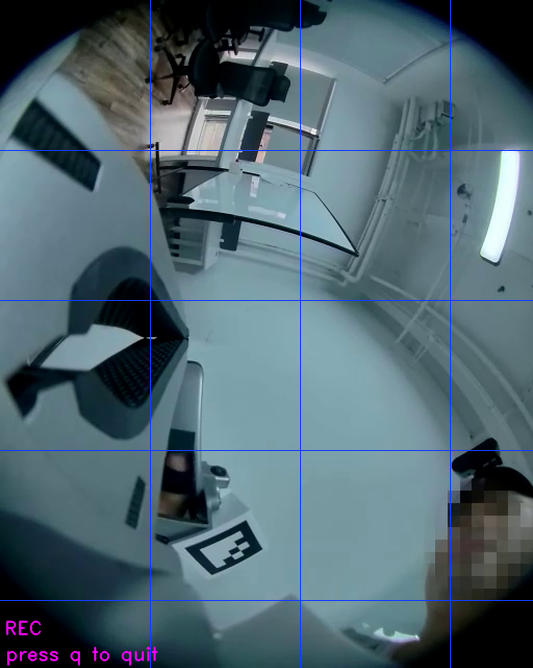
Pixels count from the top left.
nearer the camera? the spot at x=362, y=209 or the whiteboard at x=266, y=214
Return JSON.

{"estimate": "whiteboard at x=266, y=214"}

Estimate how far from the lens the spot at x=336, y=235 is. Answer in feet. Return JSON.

{"estimate_ft": 2.1}

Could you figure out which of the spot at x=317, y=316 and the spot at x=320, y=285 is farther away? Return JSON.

{"estimate": "spot at x=320, y=285"}

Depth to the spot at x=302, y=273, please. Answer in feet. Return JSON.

{"estimate_ft": 8.0}

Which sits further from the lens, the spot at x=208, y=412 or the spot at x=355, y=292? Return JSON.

{"estimate": "spot at x=355, y=292"}

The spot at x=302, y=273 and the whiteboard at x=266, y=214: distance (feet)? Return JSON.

{"estimate_ft": 6.6}

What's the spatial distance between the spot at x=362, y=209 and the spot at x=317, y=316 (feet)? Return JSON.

{"estimate_ft": 6.4}

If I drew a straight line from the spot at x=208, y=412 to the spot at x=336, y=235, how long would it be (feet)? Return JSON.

{"estimate_ft": 3.3}

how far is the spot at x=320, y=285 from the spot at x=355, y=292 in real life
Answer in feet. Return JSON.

{"estimate_ft": 2.4}

